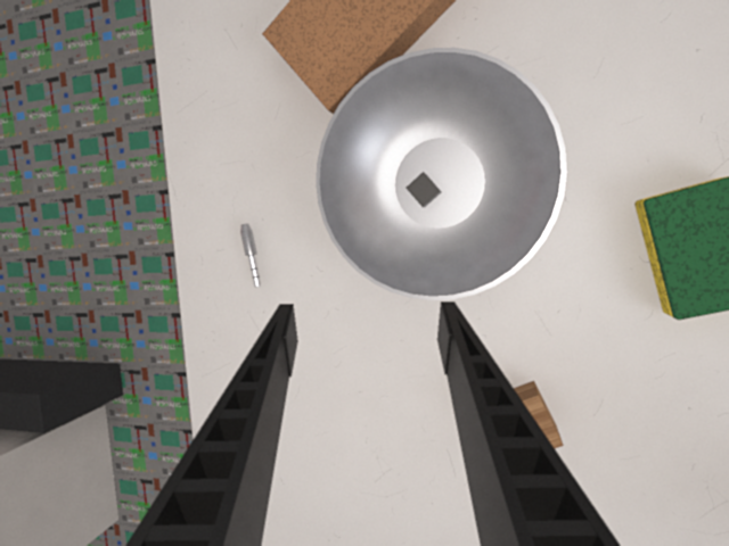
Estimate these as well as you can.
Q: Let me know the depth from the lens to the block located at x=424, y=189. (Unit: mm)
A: ~347 millimetres.
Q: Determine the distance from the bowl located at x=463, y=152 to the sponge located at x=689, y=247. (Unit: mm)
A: ~169 millimetres.
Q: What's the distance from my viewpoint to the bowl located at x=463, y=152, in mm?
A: ~349 millimetres.
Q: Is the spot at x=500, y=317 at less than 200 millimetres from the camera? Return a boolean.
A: False
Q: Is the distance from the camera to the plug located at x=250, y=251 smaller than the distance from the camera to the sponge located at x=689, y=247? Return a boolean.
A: False
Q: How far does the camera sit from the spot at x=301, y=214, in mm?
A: ~395 millimetres.
